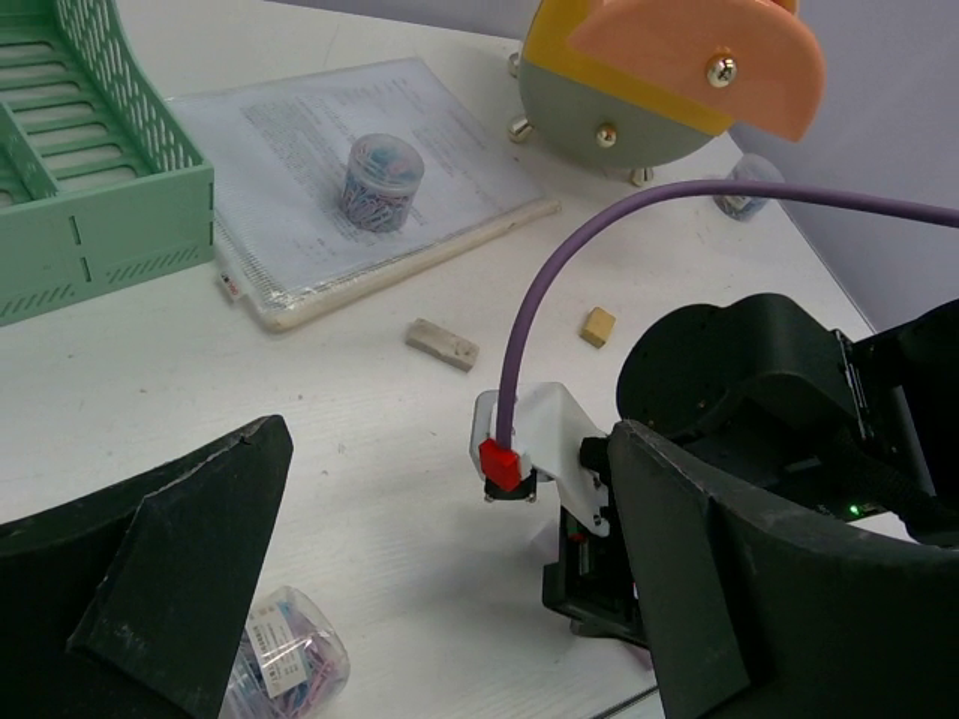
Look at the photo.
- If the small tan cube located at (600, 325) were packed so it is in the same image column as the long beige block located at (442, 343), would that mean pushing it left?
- yes
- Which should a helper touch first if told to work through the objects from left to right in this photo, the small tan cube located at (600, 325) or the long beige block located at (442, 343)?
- the long beige block
